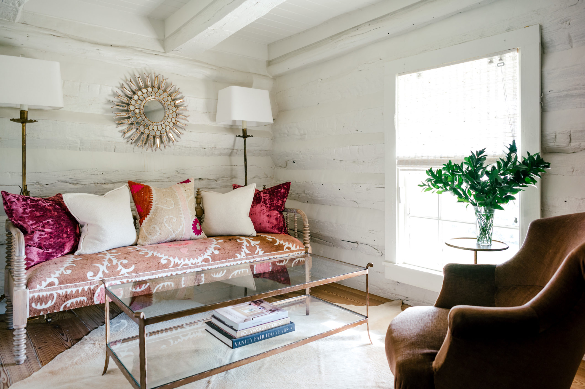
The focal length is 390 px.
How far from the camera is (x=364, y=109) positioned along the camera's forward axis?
3.25 meters

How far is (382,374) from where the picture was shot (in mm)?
2025

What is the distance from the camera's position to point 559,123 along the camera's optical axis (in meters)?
2.19

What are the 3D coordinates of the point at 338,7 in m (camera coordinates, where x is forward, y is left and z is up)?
(3.12, -0.37, 1.50)

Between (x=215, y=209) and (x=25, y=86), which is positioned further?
(x=215, y=209)

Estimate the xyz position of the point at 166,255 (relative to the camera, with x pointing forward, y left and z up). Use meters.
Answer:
(2.71, 0.88, -0.42)

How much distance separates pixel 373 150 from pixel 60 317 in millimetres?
2676

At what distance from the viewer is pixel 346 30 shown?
3.27 metres

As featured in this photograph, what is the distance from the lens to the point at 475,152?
243cm

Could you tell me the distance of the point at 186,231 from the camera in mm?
3068

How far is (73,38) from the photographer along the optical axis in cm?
301

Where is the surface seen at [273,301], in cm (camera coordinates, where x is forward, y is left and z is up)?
(281, 14, -77)

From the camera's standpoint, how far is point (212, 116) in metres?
3.81

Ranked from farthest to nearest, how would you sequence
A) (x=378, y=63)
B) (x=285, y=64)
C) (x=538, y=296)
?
(x=285, y=64) > (x=378, y=63) > (x=538, y=296)

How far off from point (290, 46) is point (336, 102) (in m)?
0.80

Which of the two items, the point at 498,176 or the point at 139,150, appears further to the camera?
the point at 139,150

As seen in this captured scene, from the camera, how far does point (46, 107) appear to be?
2787 millimetres

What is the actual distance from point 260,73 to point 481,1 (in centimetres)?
225

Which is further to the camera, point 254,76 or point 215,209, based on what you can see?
point 254,76

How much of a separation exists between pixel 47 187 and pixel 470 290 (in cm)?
302

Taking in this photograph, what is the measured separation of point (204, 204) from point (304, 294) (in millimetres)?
1136

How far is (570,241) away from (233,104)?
2.71 meters

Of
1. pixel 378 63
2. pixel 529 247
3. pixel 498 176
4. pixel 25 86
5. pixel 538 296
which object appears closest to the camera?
pixel 538 296
